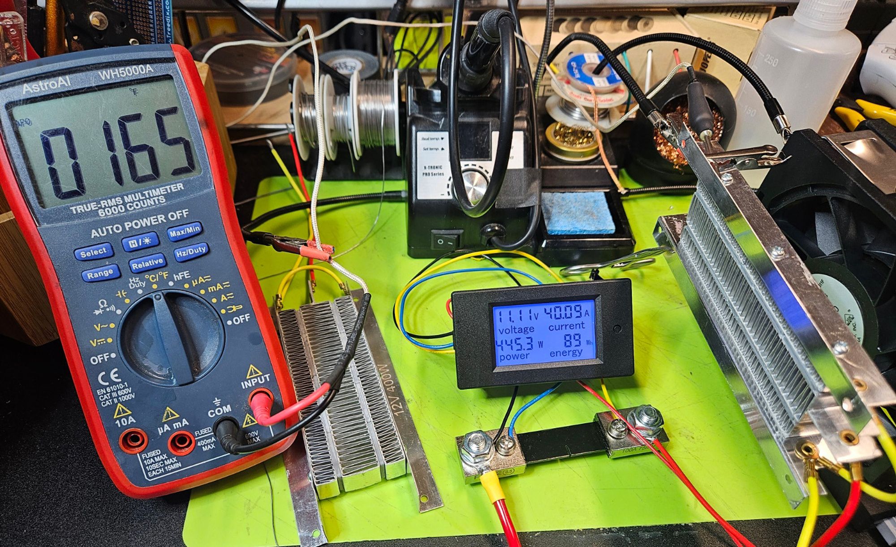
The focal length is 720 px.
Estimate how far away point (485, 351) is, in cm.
33.6
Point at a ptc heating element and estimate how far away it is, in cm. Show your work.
Location: (351, 412)
Edges: (312, 303), (367, 484)
Size in pixels = √((367 − 312)² + (484 − 303)²) = 189 px
Real size ≈ 8.6 cm
Depth = focal length × real size ÷ size in pixels = 720 × 8.6 ÷ 189 = 32.8 cm
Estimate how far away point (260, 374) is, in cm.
31.4
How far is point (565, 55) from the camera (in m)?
0.453
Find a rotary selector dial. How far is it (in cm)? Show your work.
Location: (171, 338)
Edges: (121, 339), (223, 336)
Size in pixels = √((223 − 121)² + (339 − 336)²) = 102 px
Real size ≈ 4.4 cm
Depth = focal length × real size ÷ size in pixels = 720 × 4.4 ÷ 102 = 31.1 cm
